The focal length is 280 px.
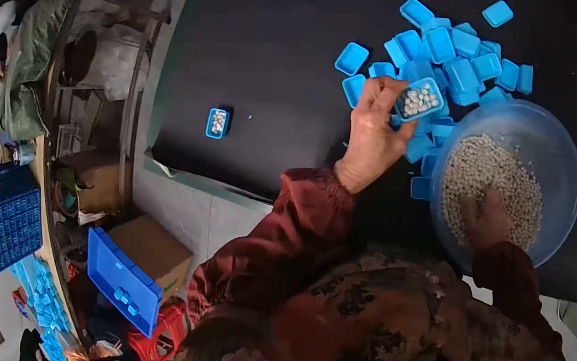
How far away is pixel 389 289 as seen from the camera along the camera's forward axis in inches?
8.60

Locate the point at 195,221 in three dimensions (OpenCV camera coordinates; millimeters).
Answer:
(-522, 209, 1483)

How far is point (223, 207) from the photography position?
4.538 feet

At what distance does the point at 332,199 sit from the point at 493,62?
14.72 inches

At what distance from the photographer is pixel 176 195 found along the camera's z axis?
4.772 ft

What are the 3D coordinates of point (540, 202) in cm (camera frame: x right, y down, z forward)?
(48.5, 3.0, 38.0)

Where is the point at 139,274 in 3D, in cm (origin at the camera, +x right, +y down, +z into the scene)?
(-75.4, 41.8, 117.5)

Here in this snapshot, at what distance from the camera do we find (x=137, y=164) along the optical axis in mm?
1523

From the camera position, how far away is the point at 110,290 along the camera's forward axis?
134.3cm

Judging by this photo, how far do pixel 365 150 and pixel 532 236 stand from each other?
40.7cm

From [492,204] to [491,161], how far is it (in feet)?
0.312

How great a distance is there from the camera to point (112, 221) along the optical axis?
153.0cm

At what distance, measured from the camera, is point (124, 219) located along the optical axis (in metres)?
1.577

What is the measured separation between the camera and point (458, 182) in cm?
40.3

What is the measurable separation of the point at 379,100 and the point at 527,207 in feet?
1.297

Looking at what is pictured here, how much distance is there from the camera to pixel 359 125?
28.3 cm
